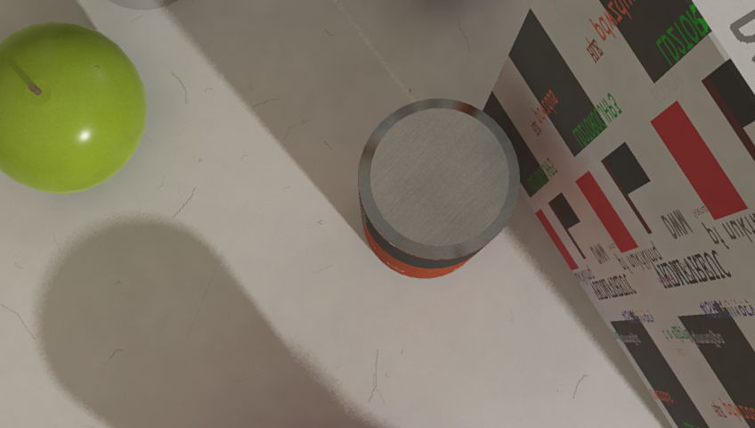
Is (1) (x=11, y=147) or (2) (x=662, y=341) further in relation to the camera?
(1) (x=11, y=147)

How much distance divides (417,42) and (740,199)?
276 mm

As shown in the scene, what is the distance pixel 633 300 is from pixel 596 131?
10.7cm

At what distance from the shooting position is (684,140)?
0.289m

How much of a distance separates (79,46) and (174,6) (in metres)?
0.071

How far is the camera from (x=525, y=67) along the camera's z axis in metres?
0.392

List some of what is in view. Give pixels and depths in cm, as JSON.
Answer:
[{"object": "can", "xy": [435, 186], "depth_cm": 39.4}]

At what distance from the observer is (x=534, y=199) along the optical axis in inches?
20.05

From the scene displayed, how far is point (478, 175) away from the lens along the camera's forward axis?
39.4cm

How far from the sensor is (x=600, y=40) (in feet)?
0.999

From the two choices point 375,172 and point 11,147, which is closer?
point 375,172

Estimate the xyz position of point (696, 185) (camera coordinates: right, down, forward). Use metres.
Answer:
(0.079, -0.007, 0.300)

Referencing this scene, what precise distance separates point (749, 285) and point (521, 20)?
25.3 cm

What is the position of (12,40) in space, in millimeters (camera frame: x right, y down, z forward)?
(-144, -68, 480)

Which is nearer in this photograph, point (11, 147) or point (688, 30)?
point (688, 30)

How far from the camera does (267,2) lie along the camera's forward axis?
53.7 cm

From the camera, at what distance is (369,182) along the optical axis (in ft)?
1.294

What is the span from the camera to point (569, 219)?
0.467 m
